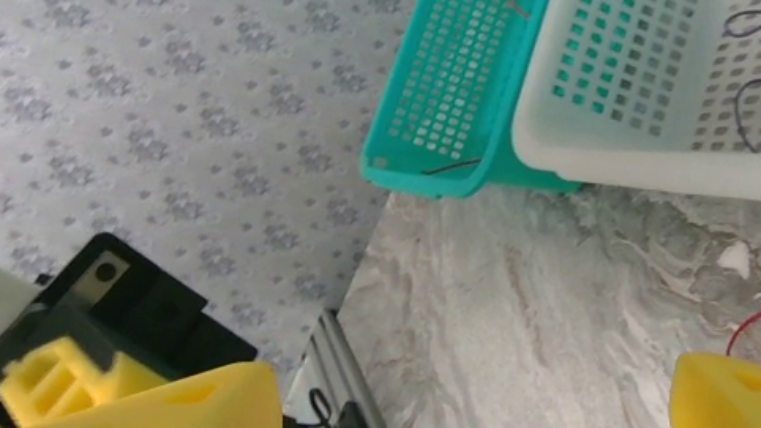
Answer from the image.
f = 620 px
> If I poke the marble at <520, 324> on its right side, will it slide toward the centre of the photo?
yes
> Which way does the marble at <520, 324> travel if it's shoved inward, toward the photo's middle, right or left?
left
